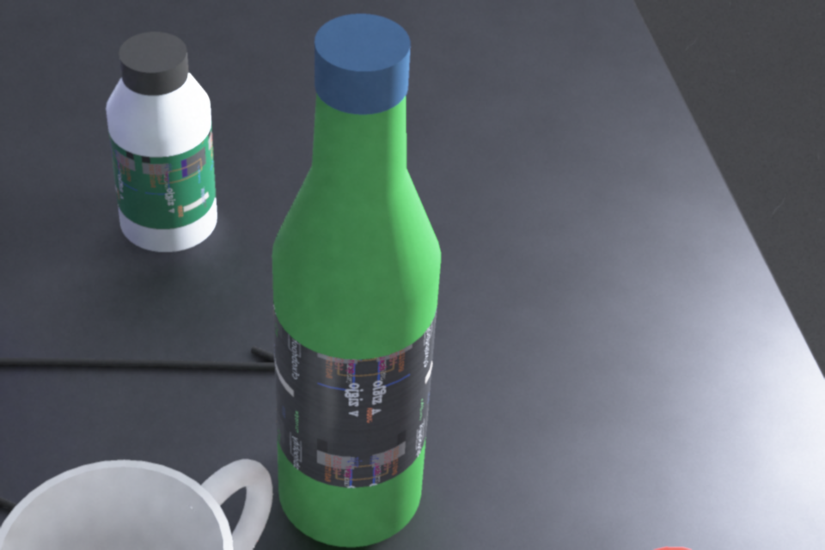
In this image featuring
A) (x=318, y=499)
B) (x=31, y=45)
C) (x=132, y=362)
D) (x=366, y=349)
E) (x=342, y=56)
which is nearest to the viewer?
(x=342, y=56)

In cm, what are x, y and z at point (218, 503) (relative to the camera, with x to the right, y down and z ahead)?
(-7.0, 8.2, 54.6)

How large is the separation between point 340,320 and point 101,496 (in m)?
0.111

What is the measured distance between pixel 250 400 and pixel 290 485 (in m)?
0.072

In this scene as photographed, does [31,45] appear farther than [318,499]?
Yes

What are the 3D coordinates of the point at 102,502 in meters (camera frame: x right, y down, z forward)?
(-0.112, 0.082, 0.551)

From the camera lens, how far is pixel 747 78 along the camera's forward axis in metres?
2.335

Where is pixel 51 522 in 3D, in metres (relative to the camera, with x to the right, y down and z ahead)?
(-0.129, 0.088, 0.542)

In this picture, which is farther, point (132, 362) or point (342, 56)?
point (132, 362)

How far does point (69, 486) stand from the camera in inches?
21.15

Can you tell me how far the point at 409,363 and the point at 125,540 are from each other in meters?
0.128

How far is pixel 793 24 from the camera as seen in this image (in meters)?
2.441

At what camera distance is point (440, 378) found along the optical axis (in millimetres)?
685

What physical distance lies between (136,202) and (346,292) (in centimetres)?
22.8

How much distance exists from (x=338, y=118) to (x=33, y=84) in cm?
38.6

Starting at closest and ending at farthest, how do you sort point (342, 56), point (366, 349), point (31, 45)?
point (342, 56) → point (366, 349) → point (31, 45)

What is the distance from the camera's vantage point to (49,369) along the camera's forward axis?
0.678m

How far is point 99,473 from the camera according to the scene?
539 millimetres

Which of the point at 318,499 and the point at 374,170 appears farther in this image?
the point at 318,499

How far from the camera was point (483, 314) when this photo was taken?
714 mm

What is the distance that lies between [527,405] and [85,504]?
0.214 metres

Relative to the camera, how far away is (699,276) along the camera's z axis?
0.739 m

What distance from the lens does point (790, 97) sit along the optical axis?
90.81 inches
